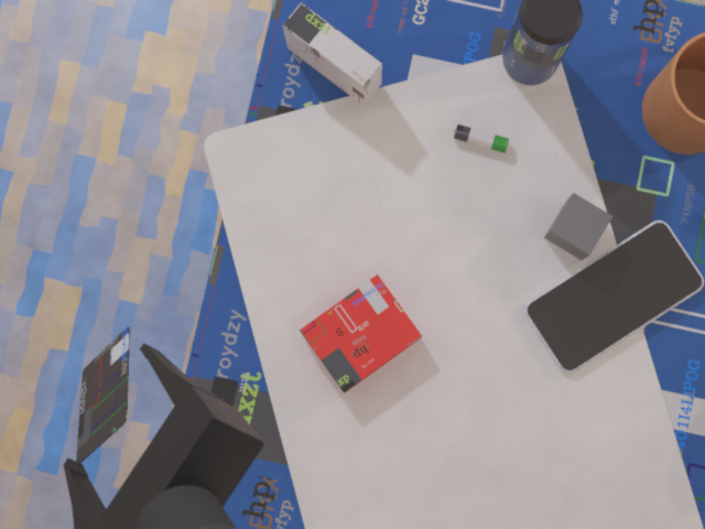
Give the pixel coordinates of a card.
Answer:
(104, 396)

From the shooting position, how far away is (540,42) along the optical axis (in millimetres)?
989

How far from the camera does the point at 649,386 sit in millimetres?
1083

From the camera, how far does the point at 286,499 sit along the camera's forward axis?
1.079 metres

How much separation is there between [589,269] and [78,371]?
1122mm

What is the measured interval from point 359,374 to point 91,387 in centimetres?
30.7

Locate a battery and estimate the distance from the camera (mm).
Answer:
[480, 138], 1099 mm

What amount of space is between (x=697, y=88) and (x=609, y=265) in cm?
18.9

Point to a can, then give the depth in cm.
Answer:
(540, 39), 98.8 cm

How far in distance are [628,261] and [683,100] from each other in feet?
0.534

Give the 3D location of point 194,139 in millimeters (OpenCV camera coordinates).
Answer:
(-266, -210, 2019)

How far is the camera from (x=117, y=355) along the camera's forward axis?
0.807 m

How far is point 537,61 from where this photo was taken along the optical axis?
3.405 ft

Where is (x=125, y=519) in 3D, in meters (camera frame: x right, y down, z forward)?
(-0.124, 0.139, 0.657)

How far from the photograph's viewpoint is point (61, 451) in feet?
6.430

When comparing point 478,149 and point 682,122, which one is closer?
point 682,122

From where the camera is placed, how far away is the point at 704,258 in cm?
109.9

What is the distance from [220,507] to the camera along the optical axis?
636 mm
